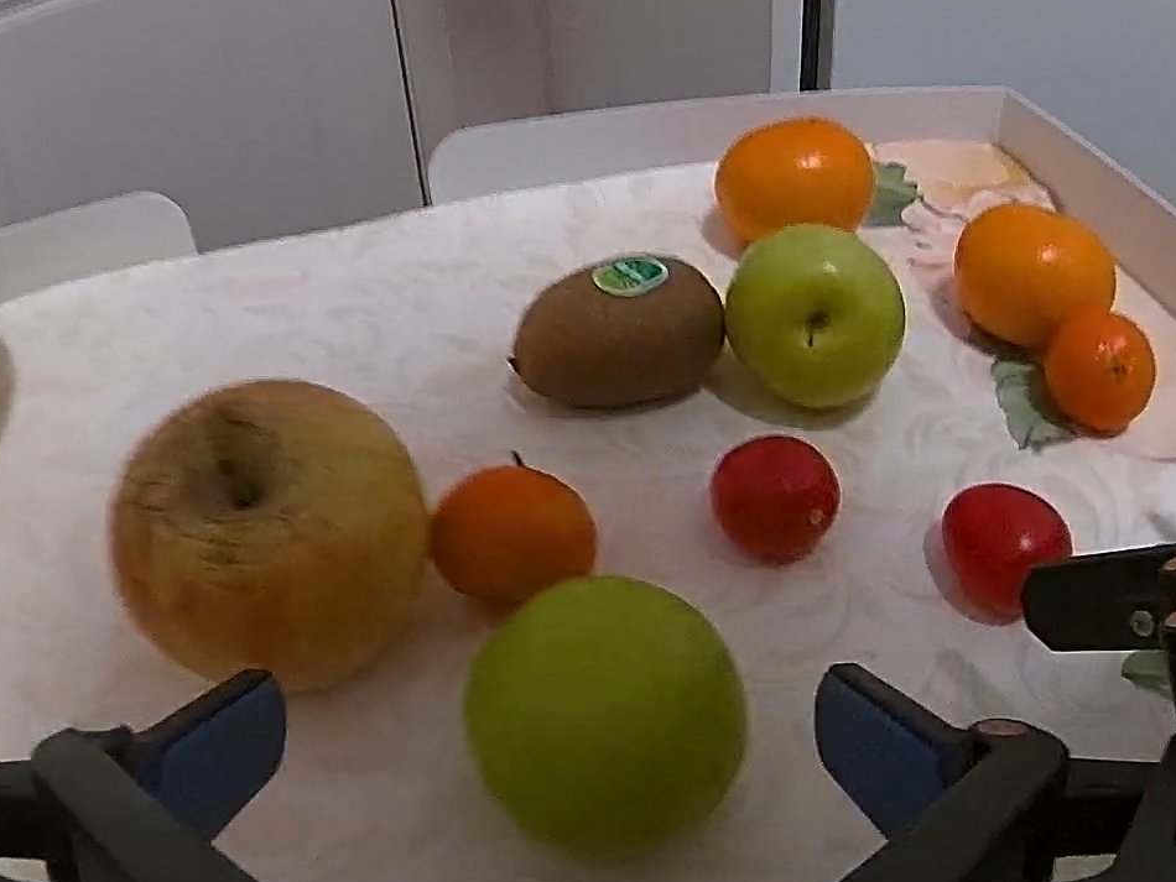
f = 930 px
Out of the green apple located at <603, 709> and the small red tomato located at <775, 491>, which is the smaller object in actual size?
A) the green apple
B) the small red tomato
B
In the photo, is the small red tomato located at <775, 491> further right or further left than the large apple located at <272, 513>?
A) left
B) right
B
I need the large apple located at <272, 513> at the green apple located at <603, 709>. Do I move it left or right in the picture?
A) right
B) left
A
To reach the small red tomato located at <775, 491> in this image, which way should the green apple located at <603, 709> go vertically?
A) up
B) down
A
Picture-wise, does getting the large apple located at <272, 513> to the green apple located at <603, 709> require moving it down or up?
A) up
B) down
B
